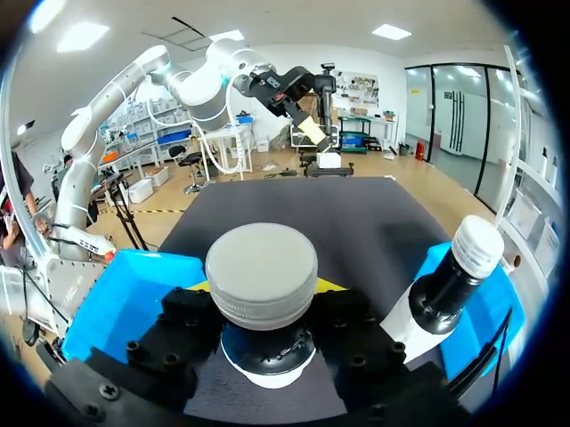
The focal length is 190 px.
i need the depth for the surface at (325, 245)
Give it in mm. Approximately 349mm
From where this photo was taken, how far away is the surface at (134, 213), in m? Approximately 1.970m
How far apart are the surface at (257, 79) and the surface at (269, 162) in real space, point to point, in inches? Approximately 115.0in
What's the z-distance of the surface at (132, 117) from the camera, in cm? Approximately 319.5cm
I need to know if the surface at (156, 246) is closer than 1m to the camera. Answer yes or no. No
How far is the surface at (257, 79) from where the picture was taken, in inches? Approximately 11.4in
